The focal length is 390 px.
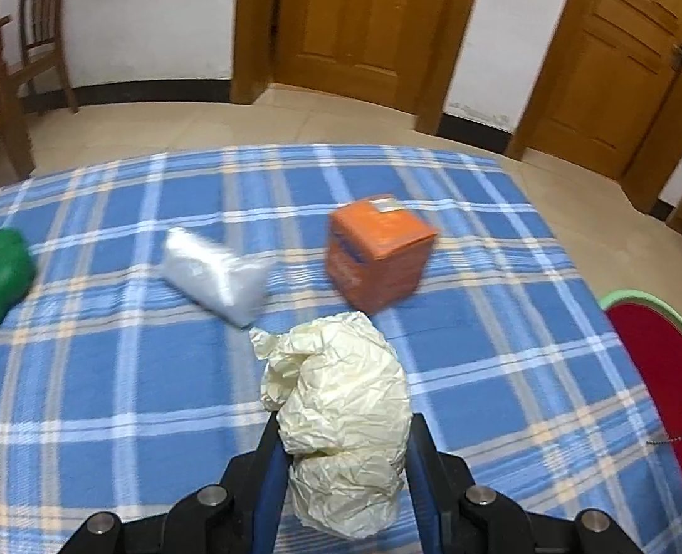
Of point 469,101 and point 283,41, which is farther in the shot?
point 283,41

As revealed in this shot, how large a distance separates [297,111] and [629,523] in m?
1.835

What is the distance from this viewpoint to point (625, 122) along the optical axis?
1.596m

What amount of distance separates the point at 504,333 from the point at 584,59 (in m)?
1.982

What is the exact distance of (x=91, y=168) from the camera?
1.008 feet

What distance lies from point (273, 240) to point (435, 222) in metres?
0.127

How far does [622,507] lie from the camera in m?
0.150

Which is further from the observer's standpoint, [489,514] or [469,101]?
[469,101]

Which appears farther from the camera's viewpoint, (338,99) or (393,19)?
(338,99)

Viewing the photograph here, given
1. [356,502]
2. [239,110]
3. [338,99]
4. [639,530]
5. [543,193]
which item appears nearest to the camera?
[356,502]

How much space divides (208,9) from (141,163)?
1.578 metres

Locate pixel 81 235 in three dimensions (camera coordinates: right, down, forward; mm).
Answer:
(-199, -38, 247)

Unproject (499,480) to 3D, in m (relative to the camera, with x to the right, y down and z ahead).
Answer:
(0.080, 0.101, 0.163)

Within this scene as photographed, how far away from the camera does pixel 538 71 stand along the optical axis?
4.449 ft

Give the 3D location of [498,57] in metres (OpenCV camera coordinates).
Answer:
(0.650, -0.958, 1.358)

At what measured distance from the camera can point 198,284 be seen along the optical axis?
8.06 inches

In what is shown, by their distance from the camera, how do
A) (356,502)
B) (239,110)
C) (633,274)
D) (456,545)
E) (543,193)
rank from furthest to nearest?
1. (239,110)
2. (543,193)
3. (633,274)
4. (356,502)
5. (456,545)

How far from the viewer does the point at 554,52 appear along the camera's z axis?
1.274 metres

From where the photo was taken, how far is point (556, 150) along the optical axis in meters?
1.820

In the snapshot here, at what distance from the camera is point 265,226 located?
0.270 m

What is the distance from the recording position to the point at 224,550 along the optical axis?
0.057 metres

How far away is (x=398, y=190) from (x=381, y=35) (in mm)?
1692

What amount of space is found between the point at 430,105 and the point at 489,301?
5.237 ft
